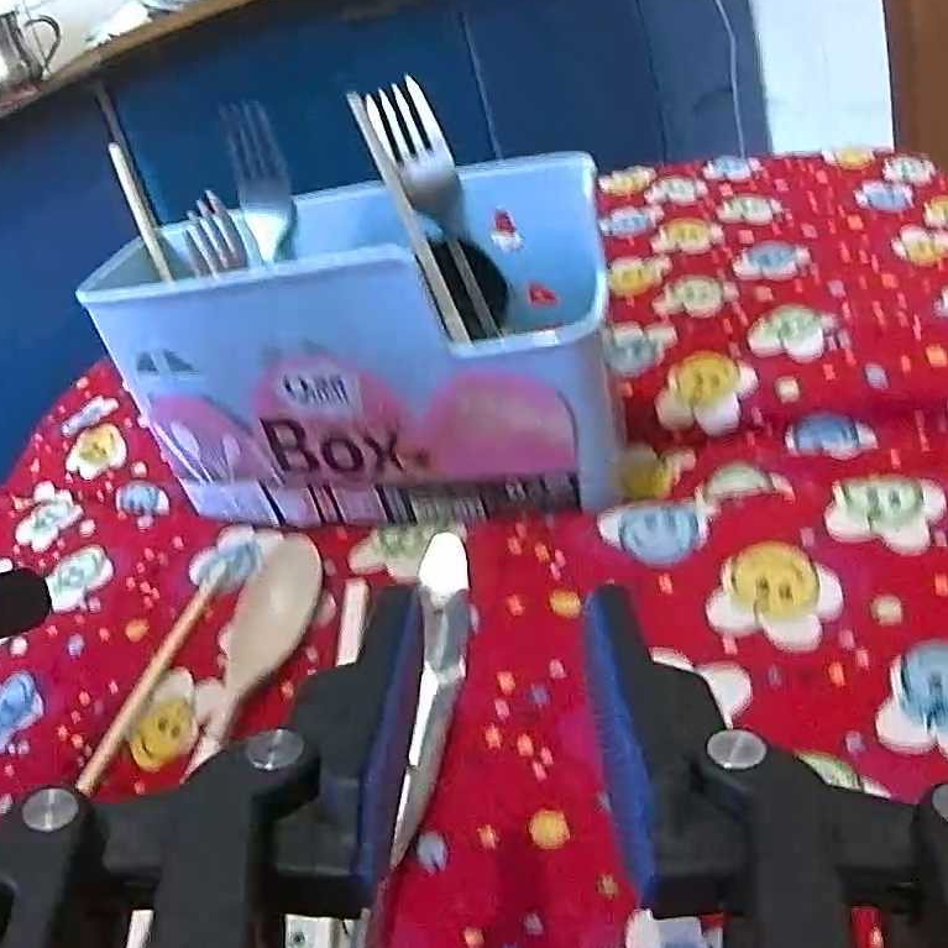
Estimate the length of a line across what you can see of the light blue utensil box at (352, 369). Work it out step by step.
Actual span ≈ 12.7 cm
Edges: (331, 189), (370, 521)
Span in the image = √((370 − 331)² + (521 − 189)²) = 334 px
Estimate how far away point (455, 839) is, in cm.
16.9
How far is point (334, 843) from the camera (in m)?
0.068
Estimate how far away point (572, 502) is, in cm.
26.6
